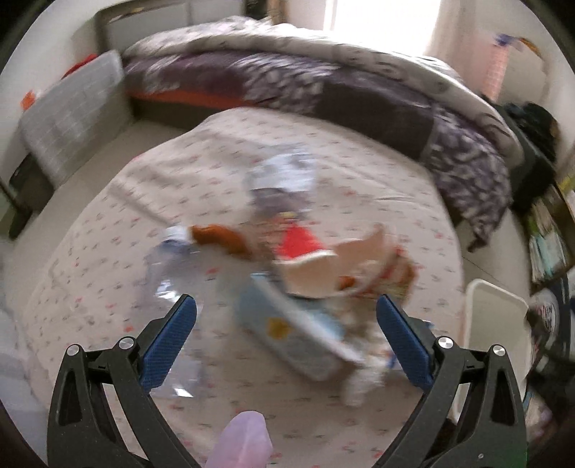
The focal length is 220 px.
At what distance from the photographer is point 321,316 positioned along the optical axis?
0.173 m

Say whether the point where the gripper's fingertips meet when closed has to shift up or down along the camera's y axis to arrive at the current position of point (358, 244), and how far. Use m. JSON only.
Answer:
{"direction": "up", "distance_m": 0.027}

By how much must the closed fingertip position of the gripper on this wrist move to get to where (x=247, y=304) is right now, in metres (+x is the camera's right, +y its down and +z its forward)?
(-0.036, 0.027, 0.062)

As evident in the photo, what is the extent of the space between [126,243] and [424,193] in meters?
0.476

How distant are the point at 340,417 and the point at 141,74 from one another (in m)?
1.308

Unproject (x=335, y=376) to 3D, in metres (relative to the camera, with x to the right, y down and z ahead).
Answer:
(0.047, 0.139, 0.184)

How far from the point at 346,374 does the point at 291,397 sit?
0.189 ft

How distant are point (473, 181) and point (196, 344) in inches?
22.54

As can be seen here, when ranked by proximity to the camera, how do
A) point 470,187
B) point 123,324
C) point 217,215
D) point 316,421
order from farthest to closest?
point 470,187
point 217,215
point 123,324
point 316,421

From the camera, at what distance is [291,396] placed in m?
0.173

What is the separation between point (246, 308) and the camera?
0.194 meters

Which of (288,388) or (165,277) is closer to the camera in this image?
(288,388)

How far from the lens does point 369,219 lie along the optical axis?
0.946ft

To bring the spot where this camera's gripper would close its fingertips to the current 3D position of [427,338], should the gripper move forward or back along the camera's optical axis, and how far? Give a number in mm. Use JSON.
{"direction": "back", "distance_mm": 63}

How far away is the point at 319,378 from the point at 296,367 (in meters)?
0.033

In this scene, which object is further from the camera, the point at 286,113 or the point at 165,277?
the point at 286,113

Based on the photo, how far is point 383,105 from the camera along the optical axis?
15.04 inches

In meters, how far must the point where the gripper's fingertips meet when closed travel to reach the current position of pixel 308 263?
0.050

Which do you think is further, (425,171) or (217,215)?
(425,171)

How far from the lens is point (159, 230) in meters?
0.265

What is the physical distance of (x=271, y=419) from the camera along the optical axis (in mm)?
158

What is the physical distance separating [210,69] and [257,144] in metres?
0.443

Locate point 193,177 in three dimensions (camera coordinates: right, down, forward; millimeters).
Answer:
(-148, -91, 318)

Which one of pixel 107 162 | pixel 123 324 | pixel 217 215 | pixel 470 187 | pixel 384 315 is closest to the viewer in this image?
pixel 384 315

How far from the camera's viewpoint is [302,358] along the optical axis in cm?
17.0

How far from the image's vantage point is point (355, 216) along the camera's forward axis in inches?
11.46

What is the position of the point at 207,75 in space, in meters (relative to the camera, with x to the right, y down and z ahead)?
(-0.253, -0.509, 0.535)
